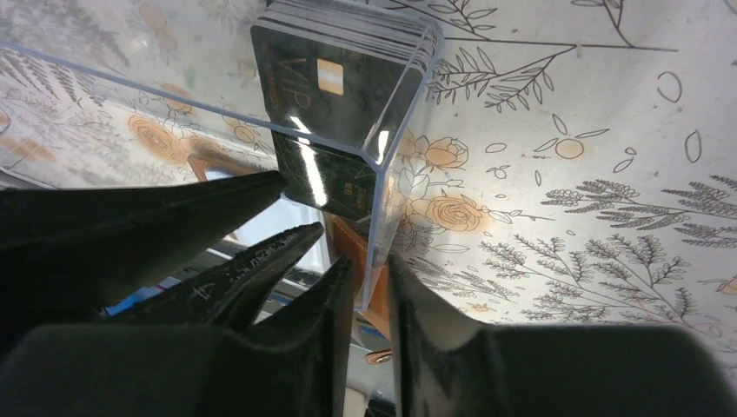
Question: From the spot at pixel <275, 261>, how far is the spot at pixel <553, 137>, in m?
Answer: 0.104 m

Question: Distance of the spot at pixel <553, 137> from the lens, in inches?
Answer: 5.2 in

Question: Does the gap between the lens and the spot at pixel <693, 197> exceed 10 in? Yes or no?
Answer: No

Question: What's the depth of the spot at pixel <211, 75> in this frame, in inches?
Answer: 6.7 in

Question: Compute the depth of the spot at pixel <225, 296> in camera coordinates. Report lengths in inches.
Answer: 3.9 in

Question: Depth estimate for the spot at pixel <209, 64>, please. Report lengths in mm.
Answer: 165 mm

